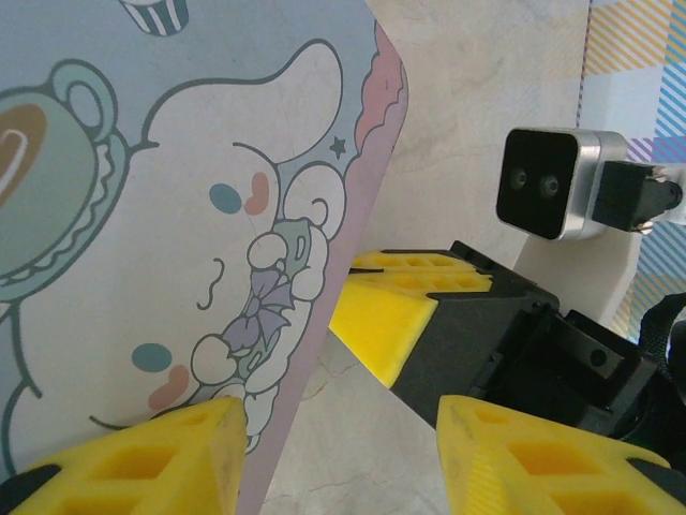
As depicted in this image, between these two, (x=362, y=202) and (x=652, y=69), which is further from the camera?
(x=652, y=69)

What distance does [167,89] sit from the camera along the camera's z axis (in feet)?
0.246

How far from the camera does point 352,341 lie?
0.142 m

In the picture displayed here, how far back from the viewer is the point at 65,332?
6.8 centimetres

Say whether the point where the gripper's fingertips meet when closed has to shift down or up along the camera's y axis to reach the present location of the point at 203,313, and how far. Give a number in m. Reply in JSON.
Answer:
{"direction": "up", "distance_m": 0.024}

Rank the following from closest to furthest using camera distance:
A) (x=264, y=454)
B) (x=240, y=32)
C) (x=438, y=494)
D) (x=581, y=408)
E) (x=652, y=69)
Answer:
(x=240, y=32) → (x=264, y=454) → (x=581, y=408) → (x=438, y=494) → (x=652, y=69)

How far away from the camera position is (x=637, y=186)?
0.458 feet

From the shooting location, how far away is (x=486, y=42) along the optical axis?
0.323 meters

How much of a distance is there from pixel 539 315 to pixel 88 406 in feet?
0.472

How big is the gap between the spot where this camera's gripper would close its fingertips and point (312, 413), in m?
0.144

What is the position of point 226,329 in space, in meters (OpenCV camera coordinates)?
(-0.024, 0.015, 0.091)

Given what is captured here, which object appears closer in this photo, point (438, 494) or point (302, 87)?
point (302, 87)

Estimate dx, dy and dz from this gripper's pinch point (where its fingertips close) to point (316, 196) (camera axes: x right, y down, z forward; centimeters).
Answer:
(-0.6, -5.1, 1.4)

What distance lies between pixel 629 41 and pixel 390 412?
57.9cm

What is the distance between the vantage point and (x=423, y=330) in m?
0.136

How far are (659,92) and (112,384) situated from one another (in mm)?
676

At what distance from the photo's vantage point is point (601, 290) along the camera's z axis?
6.20 inches

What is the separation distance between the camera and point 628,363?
136 millimetres

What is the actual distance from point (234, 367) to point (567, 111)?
536mm

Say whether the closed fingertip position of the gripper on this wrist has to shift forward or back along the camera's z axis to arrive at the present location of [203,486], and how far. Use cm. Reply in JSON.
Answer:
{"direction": "back", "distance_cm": 2.6}

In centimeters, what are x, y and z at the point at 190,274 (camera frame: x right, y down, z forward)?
(-2.9, 0.3, 8.3)

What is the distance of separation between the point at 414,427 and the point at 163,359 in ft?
0.888

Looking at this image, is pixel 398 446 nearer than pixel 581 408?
No

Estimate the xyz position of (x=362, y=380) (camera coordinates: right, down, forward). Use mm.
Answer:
(16, 74, 258)

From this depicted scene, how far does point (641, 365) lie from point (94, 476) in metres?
0.153

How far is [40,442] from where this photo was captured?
0.067 metres

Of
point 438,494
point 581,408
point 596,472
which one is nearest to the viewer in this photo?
point 596,472
